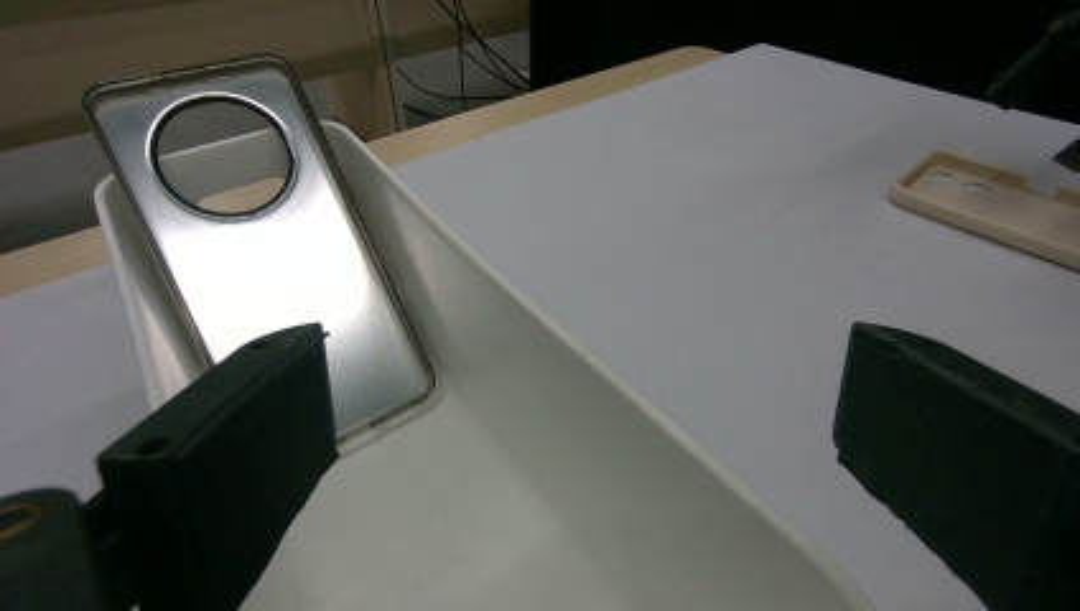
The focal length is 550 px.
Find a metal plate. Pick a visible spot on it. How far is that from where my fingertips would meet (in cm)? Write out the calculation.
Where the fingertips would meet: pixel (586, 342), depth ≈ 11.4 cm
Metal plate: pixel (271, 268), depth ≈ 22.9 cm
Forward = object depth - fingertip depth = 22.9 - 11.4 = 11.5 cm
Right of the fingertips ≈ -12.1 cm
Down from the fingertips ≈ -2.3 cm
Total distance = √(forward² + right² + down²) = √(11.5² + (-12.1)² + (-2.3)²) = 16.9 cm
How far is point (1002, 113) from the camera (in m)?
0.477
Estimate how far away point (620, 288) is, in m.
0.311
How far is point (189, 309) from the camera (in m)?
0.215
